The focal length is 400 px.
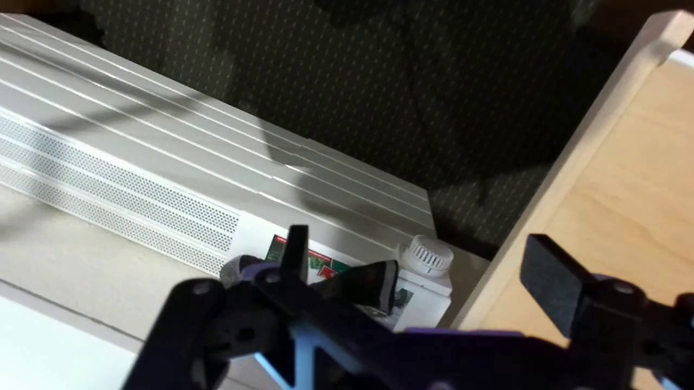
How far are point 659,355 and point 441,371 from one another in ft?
0.28

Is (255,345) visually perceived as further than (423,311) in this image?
No

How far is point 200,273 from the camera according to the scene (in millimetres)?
568

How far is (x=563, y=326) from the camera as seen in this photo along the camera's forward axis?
0.13 metres

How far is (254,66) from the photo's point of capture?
103.9cm

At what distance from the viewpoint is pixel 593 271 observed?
1.358 feet

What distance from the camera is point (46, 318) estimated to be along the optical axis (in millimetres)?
418

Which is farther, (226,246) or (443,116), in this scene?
(443,116)

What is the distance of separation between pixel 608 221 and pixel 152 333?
1.415 ft

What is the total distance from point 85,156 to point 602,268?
645mm

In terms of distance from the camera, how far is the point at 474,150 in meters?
1.06

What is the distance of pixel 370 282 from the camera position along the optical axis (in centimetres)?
53.2

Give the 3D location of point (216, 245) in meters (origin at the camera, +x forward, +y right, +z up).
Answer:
(0.552, -0.181, -0.068)

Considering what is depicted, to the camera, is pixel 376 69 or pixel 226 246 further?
pixel 376 69

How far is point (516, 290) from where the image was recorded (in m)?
0.43

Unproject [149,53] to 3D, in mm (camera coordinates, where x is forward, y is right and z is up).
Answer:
(1063, -528, 383)

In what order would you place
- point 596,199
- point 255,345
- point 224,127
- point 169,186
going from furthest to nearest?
point 224,127 > point 169,186 > point 596,199 > point 255,345

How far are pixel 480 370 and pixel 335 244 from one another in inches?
18.29

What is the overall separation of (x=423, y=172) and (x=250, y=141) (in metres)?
0.51

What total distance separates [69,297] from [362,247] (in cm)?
35.9

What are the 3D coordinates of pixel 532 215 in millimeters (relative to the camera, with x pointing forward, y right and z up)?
(401, 187, -18)

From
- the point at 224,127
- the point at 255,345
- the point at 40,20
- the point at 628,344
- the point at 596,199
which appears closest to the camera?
the point at 628,344

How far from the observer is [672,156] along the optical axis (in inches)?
14.54
